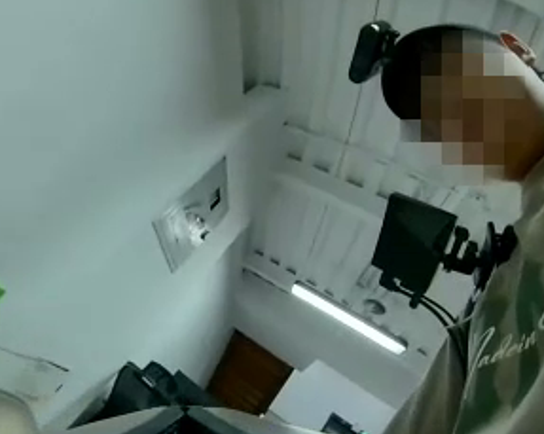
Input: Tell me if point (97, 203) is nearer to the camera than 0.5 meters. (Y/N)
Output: N
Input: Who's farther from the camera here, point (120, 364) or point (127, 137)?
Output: point (120, 364)
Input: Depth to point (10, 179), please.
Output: roughly 0.73 meters
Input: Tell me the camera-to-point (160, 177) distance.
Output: roughly 1.37 meters
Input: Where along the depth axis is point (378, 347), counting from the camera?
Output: roughly 3.26 meters
